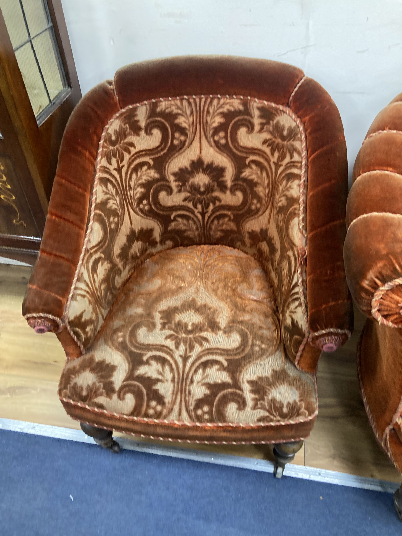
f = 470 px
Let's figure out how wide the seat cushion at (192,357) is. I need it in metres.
I'd estimate 0.500 metres.
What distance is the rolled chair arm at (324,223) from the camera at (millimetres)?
Roughly 899 millimetres from the viewpoint.
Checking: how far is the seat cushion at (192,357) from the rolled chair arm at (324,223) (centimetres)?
I'd say 37.3 centimetres.
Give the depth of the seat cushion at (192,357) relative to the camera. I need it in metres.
The seat cushion at (192,357) sits about 0.956 metres away.
